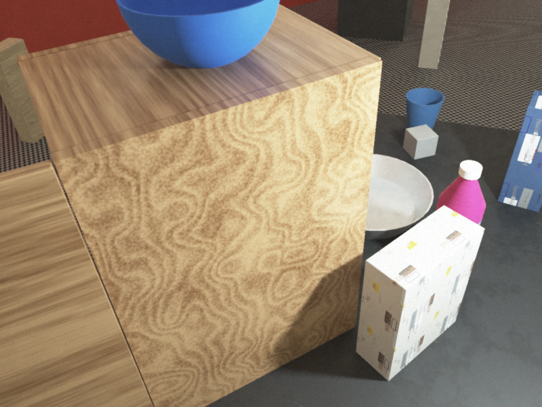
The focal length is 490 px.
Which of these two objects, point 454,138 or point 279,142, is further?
point 454,138

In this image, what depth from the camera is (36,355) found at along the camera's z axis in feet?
1.531

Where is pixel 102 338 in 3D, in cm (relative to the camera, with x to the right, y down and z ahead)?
(-17.1, 13.7, 49.2)

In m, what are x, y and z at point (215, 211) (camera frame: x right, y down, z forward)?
(-0.055, 0.008, 0.480)

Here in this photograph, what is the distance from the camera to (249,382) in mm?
695

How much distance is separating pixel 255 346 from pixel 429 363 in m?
0.260

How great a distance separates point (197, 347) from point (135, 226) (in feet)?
0.707

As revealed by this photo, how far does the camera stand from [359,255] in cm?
65.2

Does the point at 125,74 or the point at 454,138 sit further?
the point at 454,138

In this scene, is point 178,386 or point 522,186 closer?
point 178,386

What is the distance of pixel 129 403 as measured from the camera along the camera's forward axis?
1.883 ft

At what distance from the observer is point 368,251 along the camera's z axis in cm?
88.1

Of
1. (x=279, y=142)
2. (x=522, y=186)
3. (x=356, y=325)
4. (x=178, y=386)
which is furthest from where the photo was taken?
(x=522, y=186)

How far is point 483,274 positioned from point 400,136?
0.445 metres

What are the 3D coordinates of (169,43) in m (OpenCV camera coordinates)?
(-0.091, -0.143, 0.435)

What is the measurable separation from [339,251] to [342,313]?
0.136 m

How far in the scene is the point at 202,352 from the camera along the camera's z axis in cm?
59.9

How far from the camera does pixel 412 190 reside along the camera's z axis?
3.232 feet

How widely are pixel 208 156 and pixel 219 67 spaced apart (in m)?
0.105

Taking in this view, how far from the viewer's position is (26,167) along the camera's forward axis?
36.8cm

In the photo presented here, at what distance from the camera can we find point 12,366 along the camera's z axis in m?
0.462

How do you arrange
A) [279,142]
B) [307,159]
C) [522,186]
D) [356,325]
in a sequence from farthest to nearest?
1. [522,186]
2. [356,325]
3. [307,159]
4. [279,142]

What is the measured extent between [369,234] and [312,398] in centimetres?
32.0
